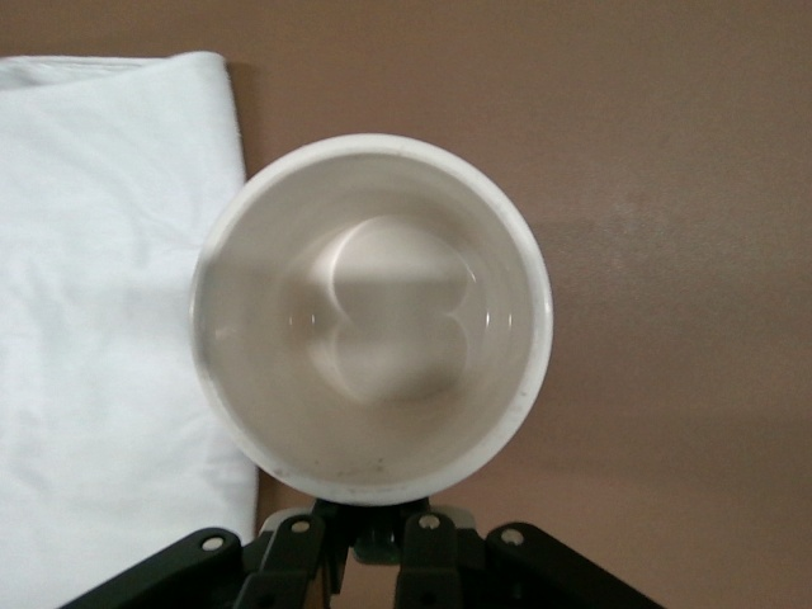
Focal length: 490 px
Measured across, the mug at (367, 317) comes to 9 centimetres.
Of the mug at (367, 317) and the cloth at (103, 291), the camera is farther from the cloth.
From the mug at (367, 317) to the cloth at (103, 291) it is 16 centimetres.
